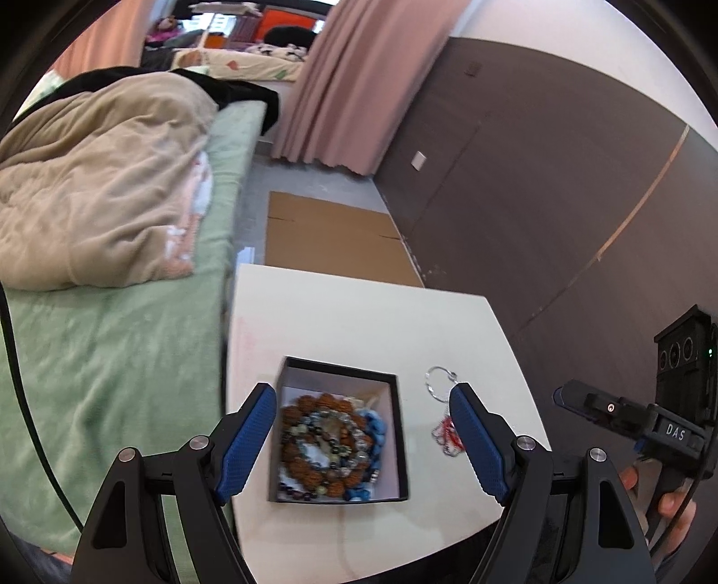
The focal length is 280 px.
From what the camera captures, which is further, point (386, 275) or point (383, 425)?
point (386, 275)

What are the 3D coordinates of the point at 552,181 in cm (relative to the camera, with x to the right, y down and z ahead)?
(60.7, -41.6, 64.9)

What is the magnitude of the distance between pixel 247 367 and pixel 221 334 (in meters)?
0.057

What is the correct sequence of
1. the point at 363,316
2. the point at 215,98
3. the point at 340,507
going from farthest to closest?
the point at 215,98, the point at 363,316, the point at 340,507

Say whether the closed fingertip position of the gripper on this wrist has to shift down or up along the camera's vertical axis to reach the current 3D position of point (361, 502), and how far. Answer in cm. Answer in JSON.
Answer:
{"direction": "down", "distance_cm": 10.4}

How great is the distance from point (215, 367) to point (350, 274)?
88.3 cm

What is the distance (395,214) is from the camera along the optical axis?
150.7 centimetres

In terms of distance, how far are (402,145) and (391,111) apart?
23.5cm

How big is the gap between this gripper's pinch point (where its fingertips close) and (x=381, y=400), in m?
0.131

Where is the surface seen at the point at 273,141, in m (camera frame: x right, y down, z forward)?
(-0.513, -1.000, 1.340)

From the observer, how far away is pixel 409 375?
334 mm

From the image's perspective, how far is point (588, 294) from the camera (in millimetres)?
564

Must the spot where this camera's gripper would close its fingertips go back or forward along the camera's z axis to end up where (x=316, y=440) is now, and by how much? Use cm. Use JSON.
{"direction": "forward", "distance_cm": 8.5}

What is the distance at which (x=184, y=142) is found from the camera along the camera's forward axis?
0.383 metres

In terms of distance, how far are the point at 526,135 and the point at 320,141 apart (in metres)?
1.164

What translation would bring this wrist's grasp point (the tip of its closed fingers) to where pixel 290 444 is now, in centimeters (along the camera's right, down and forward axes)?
(-6.0, 7.7, 8.0)

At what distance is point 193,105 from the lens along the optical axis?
0.390 metres

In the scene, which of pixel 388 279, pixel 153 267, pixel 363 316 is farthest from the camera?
pixel 388 279

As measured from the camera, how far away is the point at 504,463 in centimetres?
6.5

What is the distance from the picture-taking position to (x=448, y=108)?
107.7 centimetres

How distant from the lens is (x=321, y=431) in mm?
219

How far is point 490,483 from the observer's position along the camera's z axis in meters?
0.067

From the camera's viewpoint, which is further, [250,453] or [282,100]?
[282,100]

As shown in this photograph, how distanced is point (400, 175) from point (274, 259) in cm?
94.7

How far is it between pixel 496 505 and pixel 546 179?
895 mm

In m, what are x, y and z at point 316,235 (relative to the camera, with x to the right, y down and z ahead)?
(-0.198, -0.338, 1.176)

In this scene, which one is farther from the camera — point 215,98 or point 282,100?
point 282,100
